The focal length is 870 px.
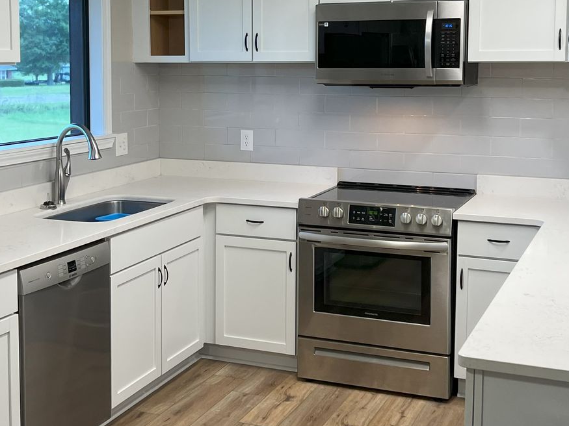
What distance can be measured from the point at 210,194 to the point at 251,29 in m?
0.90

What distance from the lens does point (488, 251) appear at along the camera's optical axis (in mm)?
3976

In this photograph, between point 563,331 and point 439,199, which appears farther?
point 439,199

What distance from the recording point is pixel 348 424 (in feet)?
12.8

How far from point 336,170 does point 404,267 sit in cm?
88

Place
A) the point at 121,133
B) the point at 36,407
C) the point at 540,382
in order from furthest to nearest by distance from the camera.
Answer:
the point at 121,133 > the point at 36,407 > the point at 540,382

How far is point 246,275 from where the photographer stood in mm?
4456

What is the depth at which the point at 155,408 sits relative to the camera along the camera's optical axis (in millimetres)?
4014

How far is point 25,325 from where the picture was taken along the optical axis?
10.2 ft

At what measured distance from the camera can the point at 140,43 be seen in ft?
15.6

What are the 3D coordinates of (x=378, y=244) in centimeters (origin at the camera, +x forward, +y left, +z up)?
(411, -44, -14)

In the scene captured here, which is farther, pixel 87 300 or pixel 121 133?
pixel 121 133

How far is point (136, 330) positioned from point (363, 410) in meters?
1.09

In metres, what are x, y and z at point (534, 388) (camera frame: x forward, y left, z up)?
(2.13, -0.59, -0.41)

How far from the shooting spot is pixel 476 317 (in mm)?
4023

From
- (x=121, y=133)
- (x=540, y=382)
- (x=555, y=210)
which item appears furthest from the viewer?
(x=121, y=133)

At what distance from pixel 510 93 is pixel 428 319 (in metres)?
1.23

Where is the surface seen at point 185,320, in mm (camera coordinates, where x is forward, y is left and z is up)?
(4321, 491, -523)

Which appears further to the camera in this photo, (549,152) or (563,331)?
(549,152)

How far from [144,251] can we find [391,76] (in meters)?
1.46

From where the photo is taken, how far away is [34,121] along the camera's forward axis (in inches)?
164

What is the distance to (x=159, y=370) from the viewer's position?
4.11 metres

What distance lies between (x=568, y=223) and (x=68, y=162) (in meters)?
2.27
